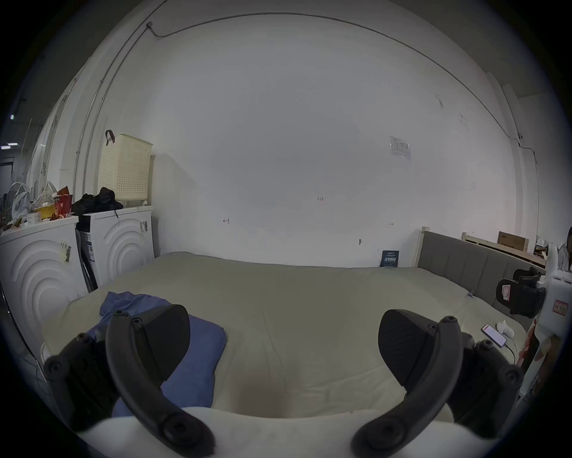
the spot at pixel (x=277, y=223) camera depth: 45.5 in.
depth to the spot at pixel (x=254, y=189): 44.1 in.
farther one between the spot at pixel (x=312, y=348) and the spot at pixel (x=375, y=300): The spot at pixel (x=375, y=300).
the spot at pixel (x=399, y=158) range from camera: 43.2 in.
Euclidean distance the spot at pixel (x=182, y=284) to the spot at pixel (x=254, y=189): 29.2 in.
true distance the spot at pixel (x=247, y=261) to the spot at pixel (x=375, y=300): 34.5 in.
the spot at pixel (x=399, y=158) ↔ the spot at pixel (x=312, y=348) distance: 55.9 in.
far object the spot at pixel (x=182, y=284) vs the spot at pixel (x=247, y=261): The spot at pixel (x=247, y=261).
